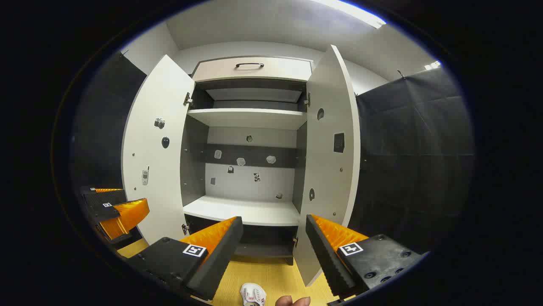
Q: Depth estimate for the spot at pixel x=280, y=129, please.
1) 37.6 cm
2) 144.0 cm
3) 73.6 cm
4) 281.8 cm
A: 3
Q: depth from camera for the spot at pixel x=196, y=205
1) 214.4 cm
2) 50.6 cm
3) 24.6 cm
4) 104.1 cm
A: 2
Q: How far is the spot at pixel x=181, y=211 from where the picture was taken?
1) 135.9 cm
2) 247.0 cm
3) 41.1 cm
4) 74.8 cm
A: 3
